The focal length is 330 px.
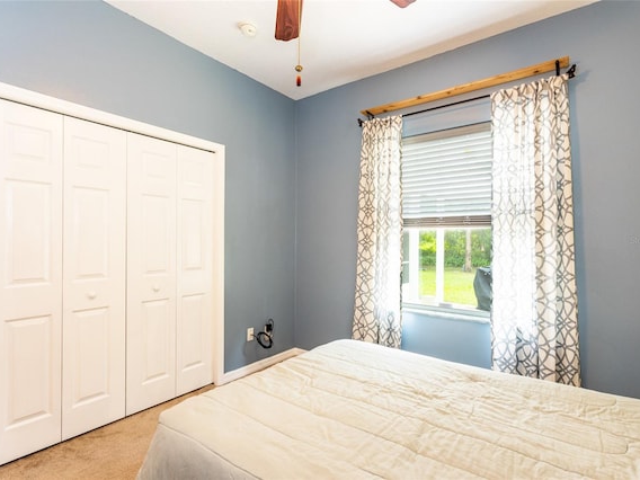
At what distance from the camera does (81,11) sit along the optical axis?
6.56 ft

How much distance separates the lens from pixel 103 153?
6.99ft

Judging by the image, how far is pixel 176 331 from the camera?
2.58m

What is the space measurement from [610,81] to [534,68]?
438 millimetres

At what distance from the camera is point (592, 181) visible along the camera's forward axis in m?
2.20

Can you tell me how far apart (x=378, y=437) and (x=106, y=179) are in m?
2.20

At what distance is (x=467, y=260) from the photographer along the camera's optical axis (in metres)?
2.73

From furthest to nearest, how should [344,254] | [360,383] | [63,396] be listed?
[344,254], [63,396], [360,383]

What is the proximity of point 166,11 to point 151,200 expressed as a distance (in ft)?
4.23

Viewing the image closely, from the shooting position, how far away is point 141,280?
7.71 ft

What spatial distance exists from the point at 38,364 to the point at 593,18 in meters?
4.06

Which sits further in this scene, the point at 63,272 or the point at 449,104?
the point at 449,104

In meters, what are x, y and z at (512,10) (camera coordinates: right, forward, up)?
(1.29, 2.27, 1.55)

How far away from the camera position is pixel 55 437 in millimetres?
1921

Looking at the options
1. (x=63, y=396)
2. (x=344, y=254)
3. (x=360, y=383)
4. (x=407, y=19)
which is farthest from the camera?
(x=344, y=254)

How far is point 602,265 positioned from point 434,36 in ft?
6.54

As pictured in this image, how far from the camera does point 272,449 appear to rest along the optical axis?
1031 millimetres

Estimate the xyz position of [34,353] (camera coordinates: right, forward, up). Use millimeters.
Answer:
(-1654, 1847, -655)

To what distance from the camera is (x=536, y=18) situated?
7.72ft

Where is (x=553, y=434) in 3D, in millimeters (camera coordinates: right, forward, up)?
(804, 1162, -671)

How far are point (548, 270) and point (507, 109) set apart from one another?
1.17 meters

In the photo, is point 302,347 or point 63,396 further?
point 302,347
